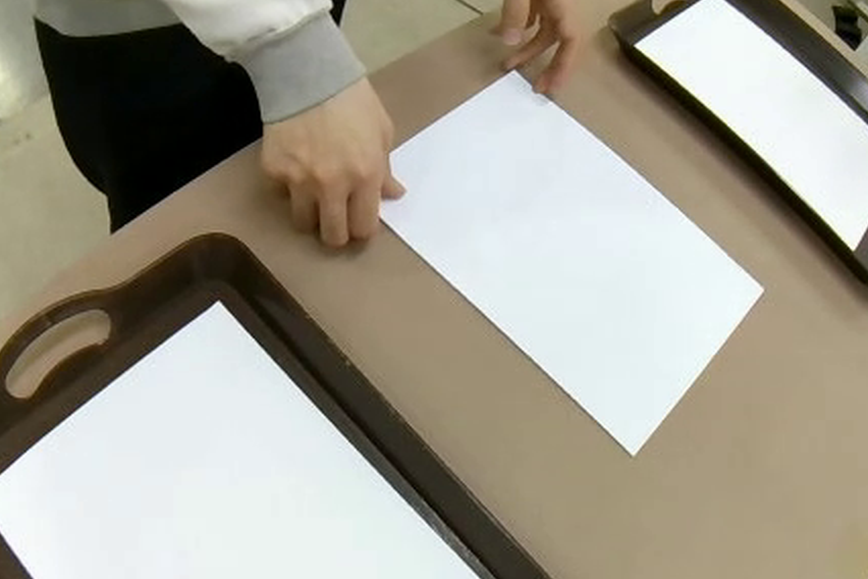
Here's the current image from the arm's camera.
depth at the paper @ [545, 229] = 56.5 centimeters
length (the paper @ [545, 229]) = 29.3 centimeters
